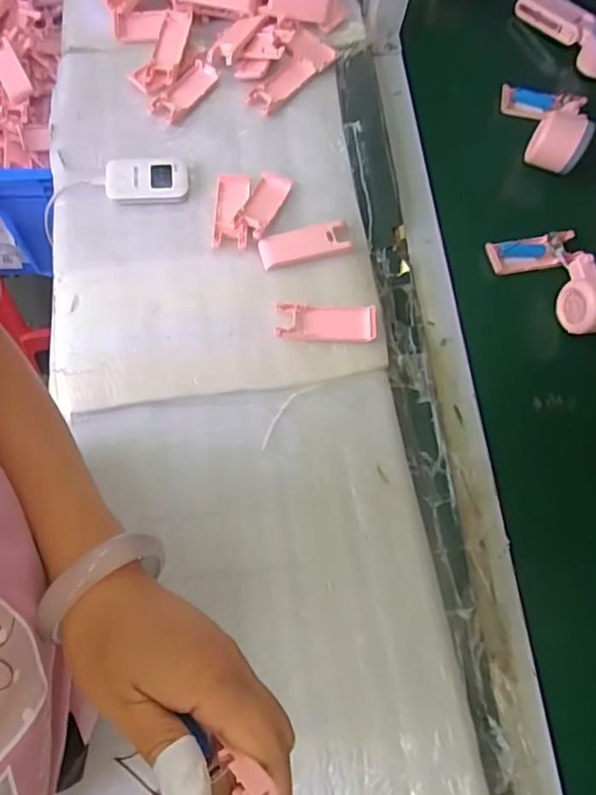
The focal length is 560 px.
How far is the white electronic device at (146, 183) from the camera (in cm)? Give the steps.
Edge pixels: (105, 181), (189, 181)
Actual size ≈ 9.9 cm
Apparent size = 189 − 105 = 84 px
Distance from the camera = focal length × actual size ÷ apparent size = 560 × 9.9 ÷ 84 = 66.0 cm
